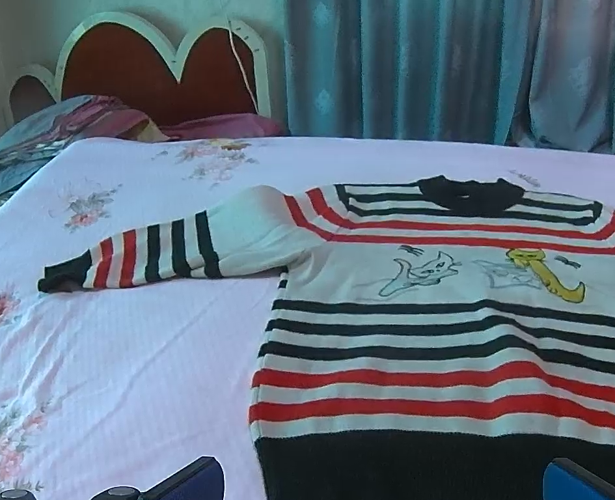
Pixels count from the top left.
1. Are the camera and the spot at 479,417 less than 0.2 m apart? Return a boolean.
False
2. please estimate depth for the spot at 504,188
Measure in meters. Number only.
0.685
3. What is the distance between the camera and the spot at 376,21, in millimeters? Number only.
1661
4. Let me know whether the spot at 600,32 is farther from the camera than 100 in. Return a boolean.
False
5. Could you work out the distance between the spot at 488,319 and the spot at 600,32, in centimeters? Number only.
157.6
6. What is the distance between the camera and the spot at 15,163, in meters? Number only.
1.553
